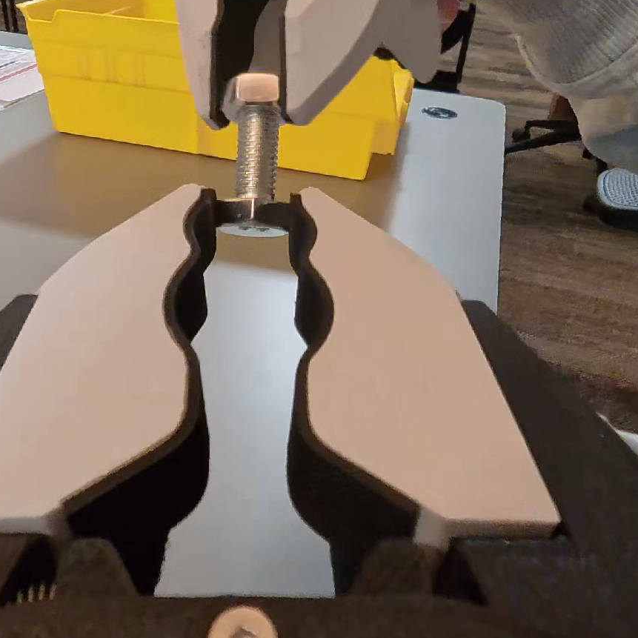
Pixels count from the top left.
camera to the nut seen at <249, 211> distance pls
It's roughly 126 millimeters from the lens.
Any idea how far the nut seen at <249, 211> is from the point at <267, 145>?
Around 15 millimeters, point to point.
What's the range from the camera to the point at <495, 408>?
81 millimeters.
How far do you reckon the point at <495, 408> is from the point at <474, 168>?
Approximately 439 millimeters.
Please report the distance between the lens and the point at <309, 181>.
439 millimeters or so.
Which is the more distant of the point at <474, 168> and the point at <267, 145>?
That would be the point at <474, 168>.
